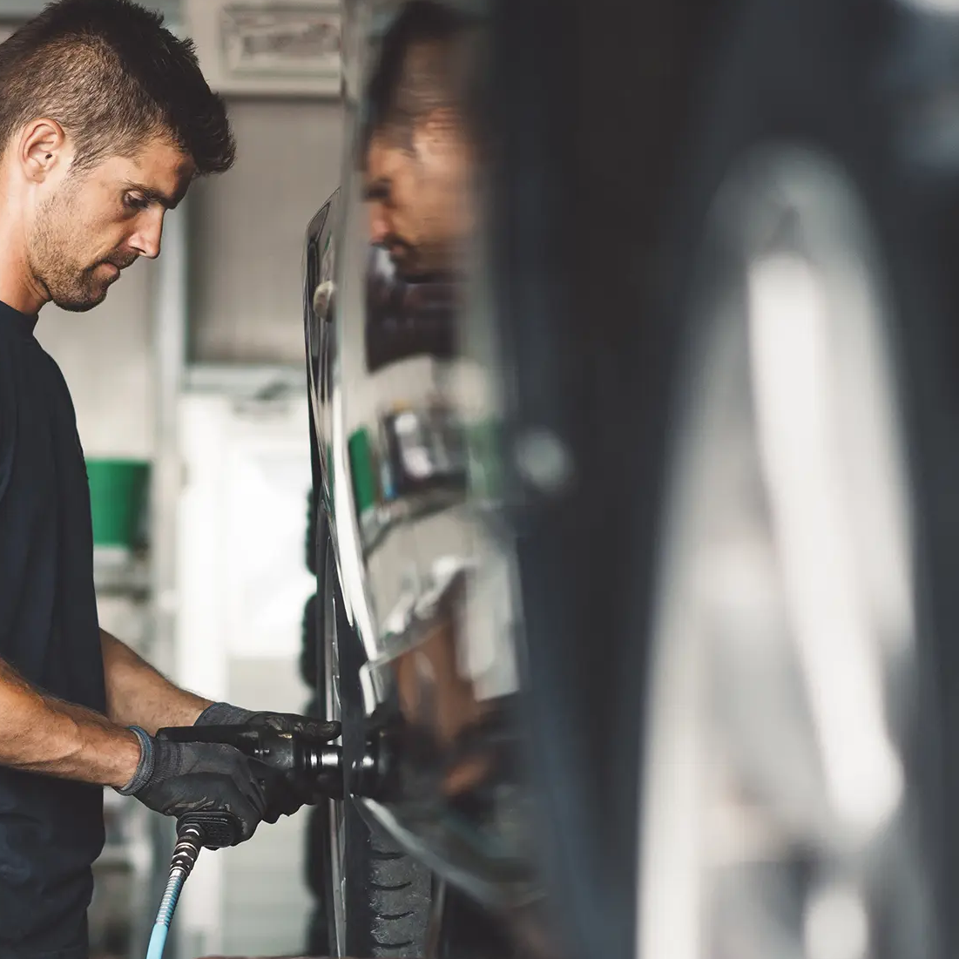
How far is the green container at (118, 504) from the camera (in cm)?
796.5
